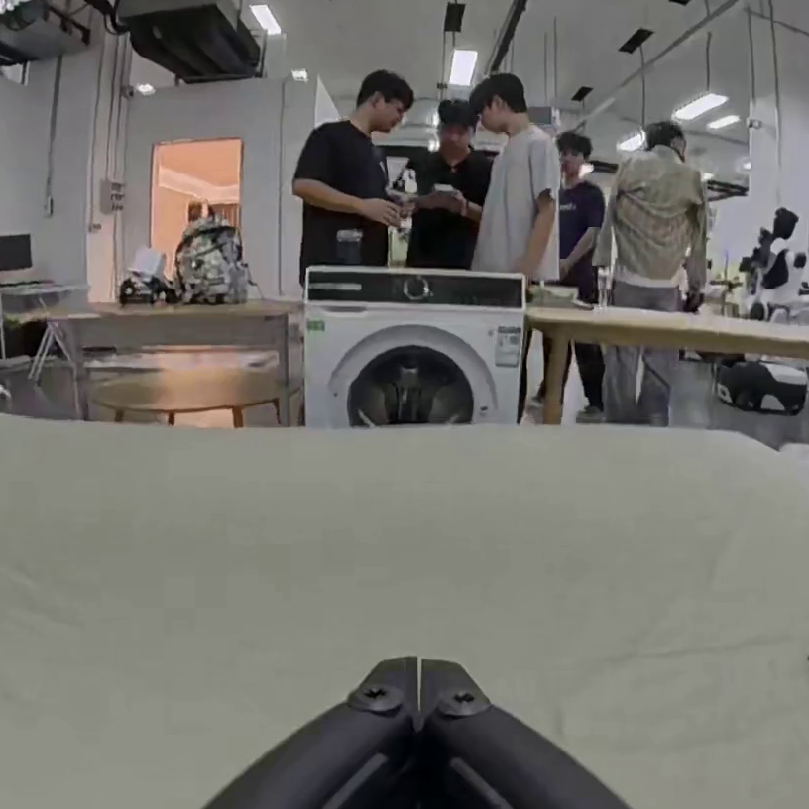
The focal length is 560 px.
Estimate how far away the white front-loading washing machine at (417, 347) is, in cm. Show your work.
Physical size ≈ 58.2 cm
Edge pixels: (305, 347), (523, 347)
Size in the image = 523 - 305 = 218 px
Distance = focal length * physical size / size in the image = 560 * 58.2 / 218 = 149.5 cm
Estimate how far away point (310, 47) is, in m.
7.587
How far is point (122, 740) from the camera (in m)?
0.291
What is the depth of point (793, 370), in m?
3.720
